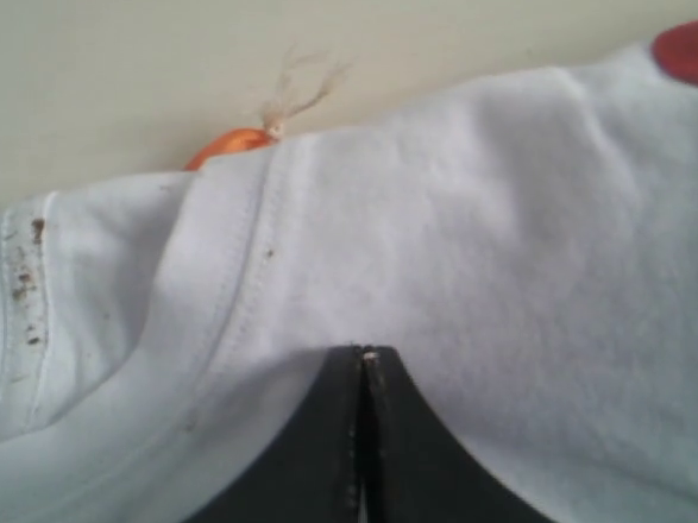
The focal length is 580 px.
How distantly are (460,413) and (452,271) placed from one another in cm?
3.0

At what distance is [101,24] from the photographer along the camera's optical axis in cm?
16.9

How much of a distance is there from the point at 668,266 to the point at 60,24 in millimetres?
175

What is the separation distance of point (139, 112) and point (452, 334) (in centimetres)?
10.3

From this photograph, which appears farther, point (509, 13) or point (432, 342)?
point (509, 13)

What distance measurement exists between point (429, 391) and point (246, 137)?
78 mm

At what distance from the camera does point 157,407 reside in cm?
12.1

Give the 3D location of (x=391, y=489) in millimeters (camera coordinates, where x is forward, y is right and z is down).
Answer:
(71, 5, 27)

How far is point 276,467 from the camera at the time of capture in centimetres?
7.6

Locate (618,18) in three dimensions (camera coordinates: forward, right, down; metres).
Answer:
(0.145, 0.068, -0.061)

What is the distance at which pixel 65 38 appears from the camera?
170 mm

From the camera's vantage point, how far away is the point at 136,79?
16.3cm

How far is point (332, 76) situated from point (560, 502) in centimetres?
11.4

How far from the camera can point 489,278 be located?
0.13 meters

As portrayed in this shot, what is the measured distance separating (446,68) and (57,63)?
0.11 m

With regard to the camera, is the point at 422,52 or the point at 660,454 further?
the point at 422,52

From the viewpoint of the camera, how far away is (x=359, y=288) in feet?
0.42

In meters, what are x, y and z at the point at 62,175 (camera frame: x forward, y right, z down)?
(0.159, -0.077, -0.023)

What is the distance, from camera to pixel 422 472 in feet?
0.24

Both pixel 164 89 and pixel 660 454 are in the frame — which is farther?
pixel 164 89

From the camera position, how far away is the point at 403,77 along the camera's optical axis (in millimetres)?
151
